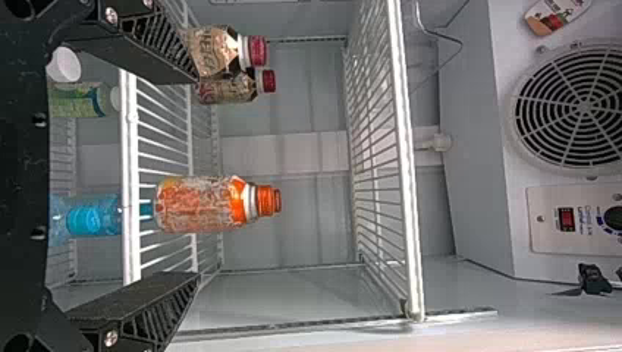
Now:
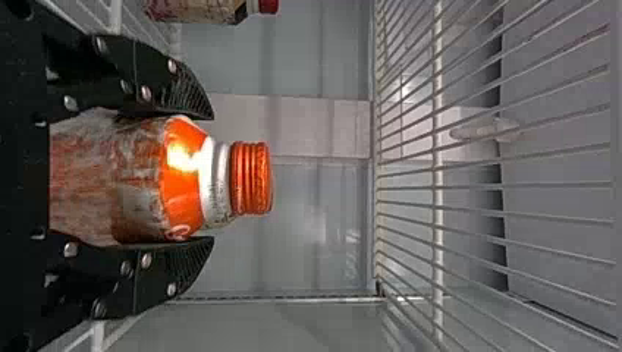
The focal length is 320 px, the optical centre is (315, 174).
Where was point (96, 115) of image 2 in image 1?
[202, 179]
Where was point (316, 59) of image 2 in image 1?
[307, 104]
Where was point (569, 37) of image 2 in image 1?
[468, 81]
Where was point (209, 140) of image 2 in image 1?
[246, 185]
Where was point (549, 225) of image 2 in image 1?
[469, 206]
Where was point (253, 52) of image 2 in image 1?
[264, 104]
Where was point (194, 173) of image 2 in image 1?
[241, 200]
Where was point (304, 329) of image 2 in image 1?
[307, 280]
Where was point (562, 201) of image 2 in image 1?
[473, 190]
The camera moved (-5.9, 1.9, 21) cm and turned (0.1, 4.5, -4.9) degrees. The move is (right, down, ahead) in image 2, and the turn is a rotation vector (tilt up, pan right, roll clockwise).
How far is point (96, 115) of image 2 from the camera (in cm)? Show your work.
Same point in image 1: (202, 179)
Lens distortion: small
With the camera's turn undone = (202, 179) rotated by (-0.1, -4.5, 4.9) degrees = (173, 169)
Disparity in x = 173 - 96 = 77 px
Pixels from centre = 173 - 315 = -142 px
Depth = (focal length · move right - pixels from centre · move ahead) / disparity = (320 · (-5.9) - (-142) · 21) / 77 = (-1888 - (-2982)) / 77 = 1094 / 77 = 14.2 cm
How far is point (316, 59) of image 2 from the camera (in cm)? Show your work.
Same point in image 1: (307, 104)
Lens distortion: small
With the camera's turn undone = (307, 104) rotated by (-0.1, -4.5, 4.9) degrees = (288, 103)
Disparity in y = 103 - 59 = 44 px
Pixels from centre = 103 - 174 = -71 px
Depth = (focal length · move down - pixels from centre · move ahead) / disparity = (320 · 1.9 - (-71) · 21) / 44 = (608 - (-1491)) / 44 = 2099 / 44 = 47.7 cm
